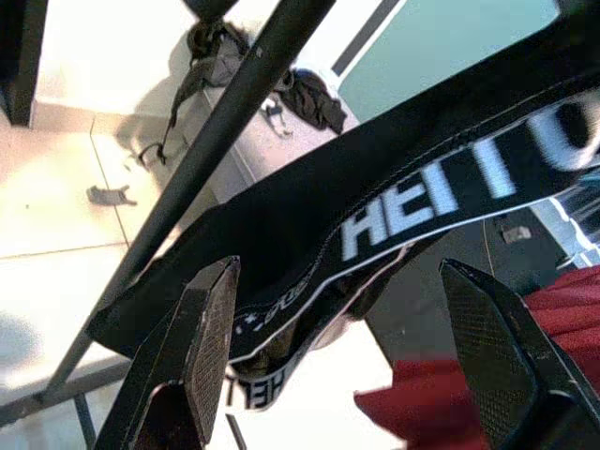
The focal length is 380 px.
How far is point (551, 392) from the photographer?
2.54 inches

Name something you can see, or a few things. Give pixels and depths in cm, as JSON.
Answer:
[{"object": "black lettered garment", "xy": [412, 206], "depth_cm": 13.2}]

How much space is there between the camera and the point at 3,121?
0.836 meters

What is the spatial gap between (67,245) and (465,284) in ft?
2.824

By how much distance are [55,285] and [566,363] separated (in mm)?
846

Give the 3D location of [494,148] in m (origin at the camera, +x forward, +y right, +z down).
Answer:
(0.120, 0.064, -0.022)

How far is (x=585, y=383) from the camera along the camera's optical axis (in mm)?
67

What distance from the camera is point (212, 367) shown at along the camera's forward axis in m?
0.080

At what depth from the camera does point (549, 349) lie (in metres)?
0.072

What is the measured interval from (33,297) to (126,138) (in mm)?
479

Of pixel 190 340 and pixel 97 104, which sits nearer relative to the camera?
pixel 190 340

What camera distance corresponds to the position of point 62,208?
813 mm

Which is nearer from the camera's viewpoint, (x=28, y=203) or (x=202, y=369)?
(x=202, y=369)

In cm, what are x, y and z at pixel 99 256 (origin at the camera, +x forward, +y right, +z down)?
(80.4, -42.6, 8.8)

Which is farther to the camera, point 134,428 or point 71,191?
point 71,191

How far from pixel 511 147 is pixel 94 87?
94.6cm

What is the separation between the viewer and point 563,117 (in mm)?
110

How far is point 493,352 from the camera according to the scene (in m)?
0.081
